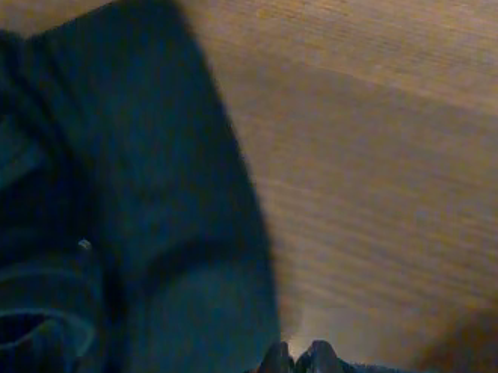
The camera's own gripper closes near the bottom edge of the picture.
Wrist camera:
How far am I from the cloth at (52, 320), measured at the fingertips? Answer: about 13.4 cm
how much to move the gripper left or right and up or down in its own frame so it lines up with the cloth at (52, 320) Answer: 9.7 cm left, 5.3 cm down
